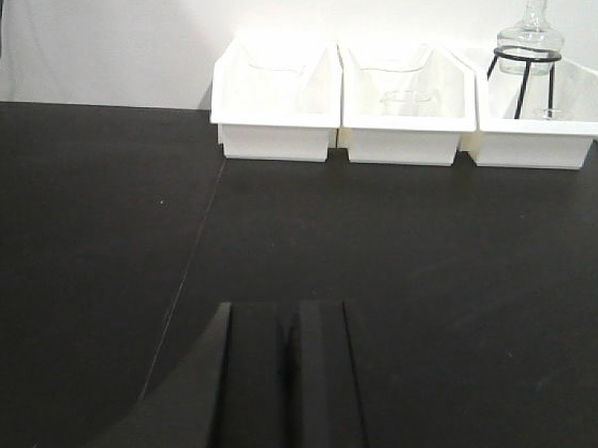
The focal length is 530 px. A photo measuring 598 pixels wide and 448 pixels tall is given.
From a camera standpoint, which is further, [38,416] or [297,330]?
[38,416]

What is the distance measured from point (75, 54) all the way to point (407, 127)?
524 mm

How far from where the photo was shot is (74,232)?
0.488 meters

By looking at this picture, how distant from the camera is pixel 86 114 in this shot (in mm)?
797

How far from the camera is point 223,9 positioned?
773mm

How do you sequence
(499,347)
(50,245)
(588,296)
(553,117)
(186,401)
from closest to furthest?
(186,401) → (499,347) → (588,296) → (50,245) → (553,117)

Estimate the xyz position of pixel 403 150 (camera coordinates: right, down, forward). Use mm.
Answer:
(128, -91, 653)

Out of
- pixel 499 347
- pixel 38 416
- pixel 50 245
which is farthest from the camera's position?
pixel 50 245

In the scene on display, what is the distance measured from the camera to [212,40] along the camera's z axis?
0.795m

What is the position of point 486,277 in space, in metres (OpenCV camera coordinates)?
(0.156, 0.044, 0.450)

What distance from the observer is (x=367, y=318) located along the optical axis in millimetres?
395

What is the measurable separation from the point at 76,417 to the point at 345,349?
0.265 meters

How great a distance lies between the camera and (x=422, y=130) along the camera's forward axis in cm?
62.3

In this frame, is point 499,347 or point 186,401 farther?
point 499,347

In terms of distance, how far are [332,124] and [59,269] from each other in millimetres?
337

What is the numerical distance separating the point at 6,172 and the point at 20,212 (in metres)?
0.113

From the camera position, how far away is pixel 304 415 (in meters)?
0.082

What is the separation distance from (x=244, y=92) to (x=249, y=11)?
15.0 centimetres

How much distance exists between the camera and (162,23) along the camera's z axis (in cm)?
78.2

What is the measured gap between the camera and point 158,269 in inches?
17.32

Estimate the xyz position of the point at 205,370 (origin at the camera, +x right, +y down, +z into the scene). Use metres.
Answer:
(-0.016, 0.025, 0.090)

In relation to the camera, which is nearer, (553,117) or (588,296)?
(588,296)

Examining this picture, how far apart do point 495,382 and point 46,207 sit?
1.421 ft
